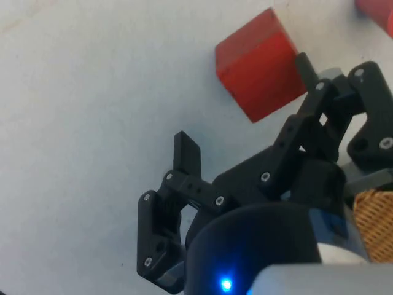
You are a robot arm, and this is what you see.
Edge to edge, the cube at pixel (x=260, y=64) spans 49 millimeters.
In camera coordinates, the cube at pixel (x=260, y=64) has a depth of 233 millimeters.
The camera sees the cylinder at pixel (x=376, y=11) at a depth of 229 millimeters.
